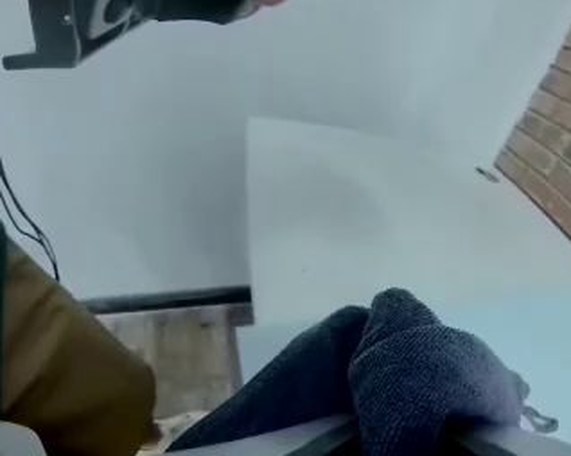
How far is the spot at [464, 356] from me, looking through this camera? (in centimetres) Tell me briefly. About 7cm from the camera.
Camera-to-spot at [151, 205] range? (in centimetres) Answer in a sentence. The depth is 80cm.
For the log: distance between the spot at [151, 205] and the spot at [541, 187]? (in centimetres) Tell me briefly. Roughly 100cm.
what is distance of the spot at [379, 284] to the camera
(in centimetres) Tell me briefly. About 23cm.
